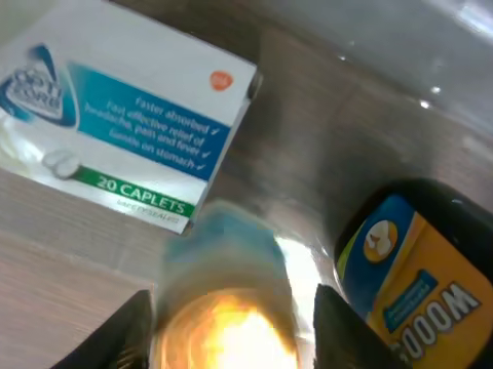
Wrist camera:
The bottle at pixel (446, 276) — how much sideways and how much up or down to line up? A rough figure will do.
5 centimetres to the right, 2 centimetres up

